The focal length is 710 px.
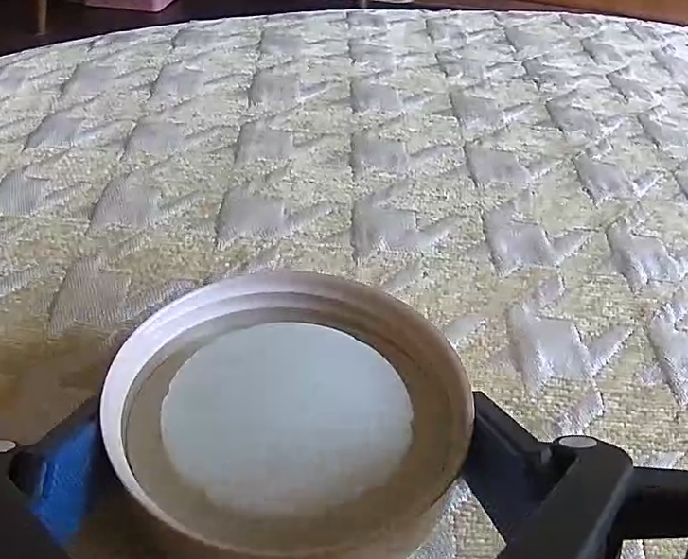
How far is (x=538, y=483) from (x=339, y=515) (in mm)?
37

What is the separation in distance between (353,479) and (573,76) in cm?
26.3

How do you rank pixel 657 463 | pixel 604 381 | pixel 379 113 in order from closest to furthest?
pixel 657 463, pixel 604 381, pixel 379 113

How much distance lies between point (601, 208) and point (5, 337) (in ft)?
0.656

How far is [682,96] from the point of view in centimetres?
32.2

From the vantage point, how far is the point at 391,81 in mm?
309

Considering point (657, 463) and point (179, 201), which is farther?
point (179, 201)

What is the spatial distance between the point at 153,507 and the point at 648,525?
0.080 metres

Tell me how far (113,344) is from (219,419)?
0.199 feet

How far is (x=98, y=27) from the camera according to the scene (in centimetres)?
158.3

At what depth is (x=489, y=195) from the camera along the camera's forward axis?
0.800 ft

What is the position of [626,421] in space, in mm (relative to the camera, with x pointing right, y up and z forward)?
(73, -37, 171)

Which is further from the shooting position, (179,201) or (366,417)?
(179,201)

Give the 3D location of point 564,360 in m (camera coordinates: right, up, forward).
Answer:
(0.060, -0.022, 0.186)

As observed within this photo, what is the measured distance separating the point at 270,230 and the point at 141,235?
41mm

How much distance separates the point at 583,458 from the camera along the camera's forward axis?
103mm

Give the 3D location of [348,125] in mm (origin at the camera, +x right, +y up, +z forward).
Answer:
(2, 61, 278)

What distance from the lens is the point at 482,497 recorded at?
125 millimetres

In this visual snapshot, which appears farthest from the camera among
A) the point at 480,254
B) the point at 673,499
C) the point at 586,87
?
the point at 586,87

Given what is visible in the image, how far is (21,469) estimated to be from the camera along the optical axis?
0.325ft

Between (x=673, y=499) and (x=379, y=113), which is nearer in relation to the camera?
(x=673, y=499)

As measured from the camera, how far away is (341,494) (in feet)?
0.419

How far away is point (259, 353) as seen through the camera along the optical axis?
15.1 cm
